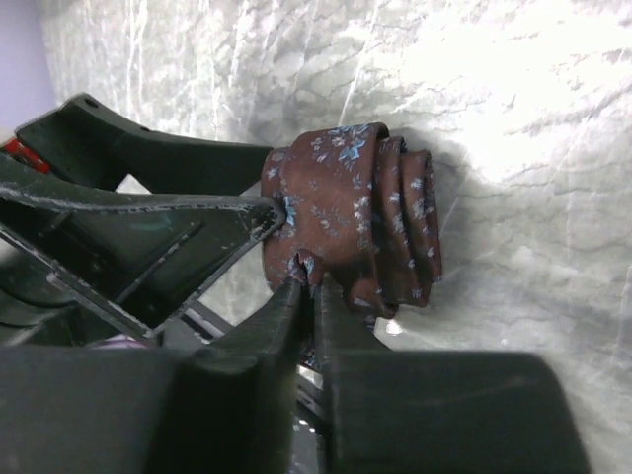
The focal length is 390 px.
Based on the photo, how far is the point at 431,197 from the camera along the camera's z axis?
0.158 m

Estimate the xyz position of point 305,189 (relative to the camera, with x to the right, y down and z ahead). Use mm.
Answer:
(-8, -20, 168)

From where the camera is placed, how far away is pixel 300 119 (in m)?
0.225

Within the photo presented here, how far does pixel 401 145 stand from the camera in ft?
0.534

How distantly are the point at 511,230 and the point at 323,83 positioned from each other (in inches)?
4.80

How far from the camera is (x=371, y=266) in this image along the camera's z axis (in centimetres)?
15.6

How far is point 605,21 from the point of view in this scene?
0.120 metres

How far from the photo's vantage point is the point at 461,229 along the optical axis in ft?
0.551

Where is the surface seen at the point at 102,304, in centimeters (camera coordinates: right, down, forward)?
(-9.1, 2.9, 15.9)

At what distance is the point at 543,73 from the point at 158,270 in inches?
6.72

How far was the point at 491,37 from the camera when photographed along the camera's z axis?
0.471 ft

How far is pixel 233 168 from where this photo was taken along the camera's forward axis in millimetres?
233

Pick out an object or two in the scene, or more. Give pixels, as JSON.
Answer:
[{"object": "tie", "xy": [355, 213]}]

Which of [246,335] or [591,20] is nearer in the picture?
[246,335]

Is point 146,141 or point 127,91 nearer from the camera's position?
point 146,141

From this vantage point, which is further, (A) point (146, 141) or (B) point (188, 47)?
(B) point (188, 47)

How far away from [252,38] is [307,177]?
0.421ft

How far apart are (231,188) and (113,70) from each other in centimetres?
29.2
